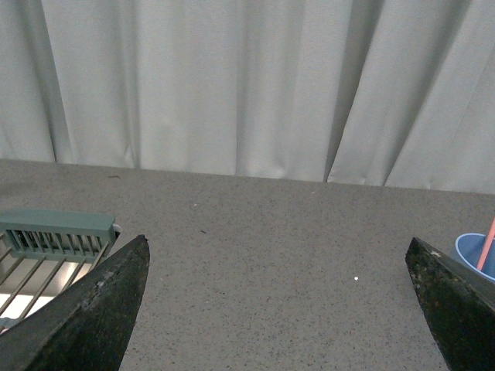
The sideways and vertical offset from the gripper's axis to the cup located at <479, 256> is 0.293 meters right and 0.203 meters down.
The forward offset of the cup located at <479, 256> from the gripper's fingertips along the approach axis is 0.223 meters.
